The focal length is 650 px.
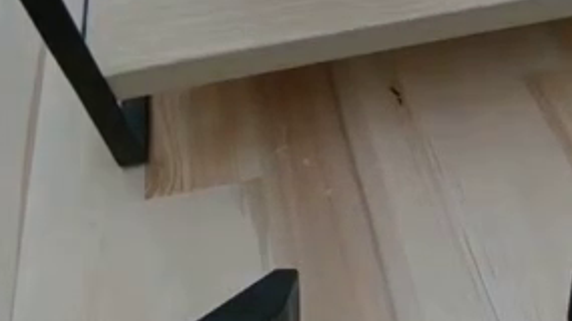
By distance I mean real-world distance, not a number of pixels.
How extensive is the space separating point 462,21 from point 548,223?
0.077 m

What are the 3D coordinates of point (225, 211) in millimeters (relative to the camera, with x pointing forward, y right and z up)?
(242, -21, -19)

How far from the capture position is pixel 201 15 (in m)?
0.242

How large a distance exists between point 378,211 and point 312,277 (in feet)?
0.112

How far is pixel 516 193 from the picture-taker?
0.745 feet

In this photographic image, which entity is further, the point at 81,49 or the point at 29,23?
the point at 29,23

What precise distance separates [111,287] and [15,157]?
7.8 centimetres

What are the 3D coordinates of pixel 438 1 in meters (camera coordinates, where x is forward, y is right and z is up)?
(0.230, 0.054, 0.056)

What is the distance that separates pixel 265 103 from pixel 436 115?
0.069 m

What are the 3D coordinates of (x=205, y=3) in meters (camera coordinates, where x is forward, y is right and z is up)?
(0.246, -0.028, 0.056)

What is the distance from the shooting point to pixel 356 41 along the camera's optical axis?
229mm

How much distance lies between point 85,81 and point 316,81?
3.64 inches

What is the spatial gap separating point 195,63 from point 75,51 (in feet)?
0.121

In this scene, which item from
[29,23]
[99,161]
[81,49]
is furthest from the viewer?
[29,23]

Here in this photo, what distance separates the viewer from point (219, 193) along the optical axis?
0.248 m

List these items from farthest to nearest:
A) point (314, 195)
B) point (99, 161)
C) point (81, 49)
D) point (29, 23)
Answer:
point (29, 23)
point (99, 161)
point (314, 195)
point (81, 49)

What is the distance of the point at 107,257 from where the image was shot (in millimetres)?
237

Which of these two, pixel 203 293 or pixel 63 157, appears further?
pixel 63 157

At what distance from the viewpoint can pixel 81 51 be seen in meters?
0.221

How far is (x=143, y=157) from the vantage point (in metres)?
0.261

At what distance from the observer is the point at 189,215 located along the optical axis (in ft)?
0.799

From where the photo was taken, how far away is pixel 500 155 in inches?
9.41
